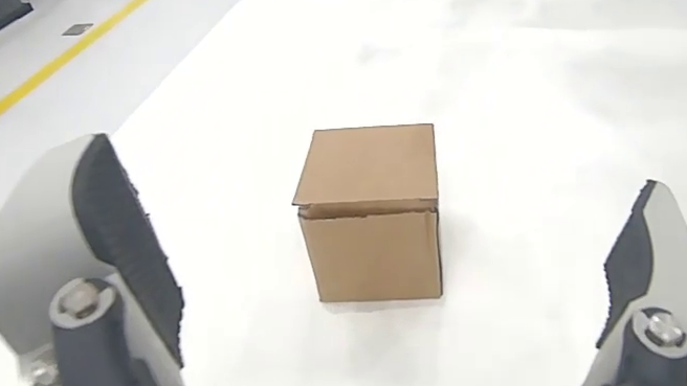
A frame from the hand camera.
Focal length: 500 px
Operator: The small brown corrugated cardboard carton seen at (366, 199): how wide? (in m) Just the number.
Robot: 0.077
